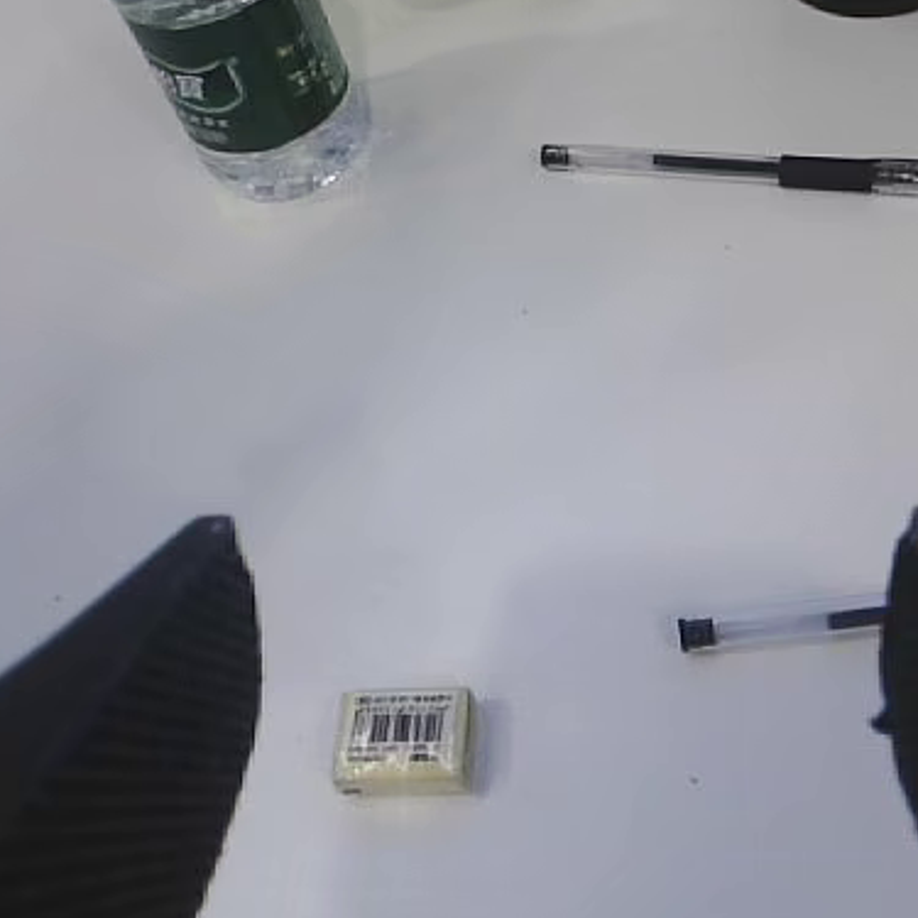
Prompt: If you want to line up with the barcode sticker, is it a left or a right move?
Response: left

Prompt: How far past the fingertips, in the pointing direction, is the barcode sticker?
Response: 11.9cm

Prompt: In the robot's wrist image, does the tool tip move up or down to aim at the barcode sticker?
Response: down

